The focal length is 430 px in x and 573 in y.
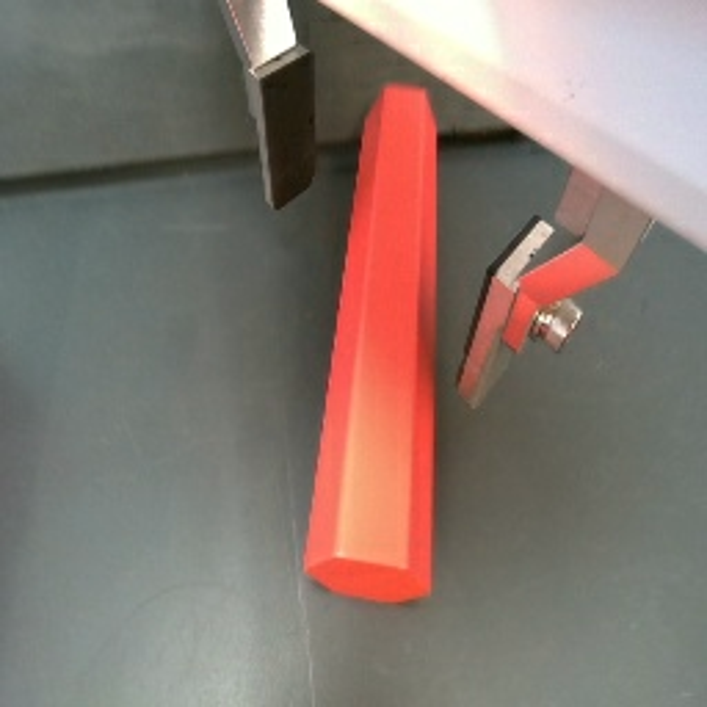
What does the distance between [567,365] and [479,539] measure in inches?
2.53

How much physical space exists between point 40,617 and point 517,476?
14.5 cm

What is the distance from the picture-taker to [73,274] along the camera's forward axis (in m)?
0.173

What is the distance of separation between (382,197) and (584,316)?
0.089m

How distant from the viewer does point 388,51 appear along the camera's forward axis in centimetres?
19.5

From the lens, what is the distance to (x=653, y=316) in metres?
0.172

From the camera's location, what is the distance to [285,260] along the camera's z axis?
0.179 m

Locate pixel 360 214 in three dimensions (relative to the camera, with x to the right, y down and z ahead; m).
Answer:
(0.006, -0.040, 0.160)

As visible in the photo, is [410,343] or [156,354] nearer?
[410,343]

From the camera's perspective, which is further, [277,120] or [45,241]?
[45,241]

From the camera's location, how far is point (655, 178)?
60mm

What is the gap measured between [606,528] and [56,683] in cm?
16.1

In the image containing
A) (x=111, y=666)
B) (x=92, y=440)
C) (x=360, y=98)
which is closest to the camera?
(x=111, y=666)

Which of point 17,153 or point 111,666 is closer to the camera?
point 111,666

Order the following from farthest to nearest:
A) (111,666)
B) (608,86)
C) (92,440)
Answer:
1. (92,440)
2. (111,666)
3. (608,86)

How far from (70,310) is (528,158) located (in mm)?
211

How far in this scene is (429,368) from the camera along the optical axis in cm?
13.2

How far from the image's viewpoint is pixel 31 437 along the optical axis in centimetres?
14.2

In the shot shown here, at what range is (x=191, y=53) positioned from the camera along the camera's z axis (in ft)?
0.611

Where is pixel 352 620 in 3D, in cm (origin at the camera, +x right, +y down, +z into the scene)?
(0.2, 5.6, 12.1)

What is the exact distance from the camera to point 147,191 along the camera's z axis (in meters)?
0.195

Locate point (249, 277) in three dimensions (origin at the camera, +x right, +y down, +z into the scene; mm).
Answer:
(-38, -24, 175)

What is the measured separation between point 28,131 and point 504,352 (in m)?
0.204
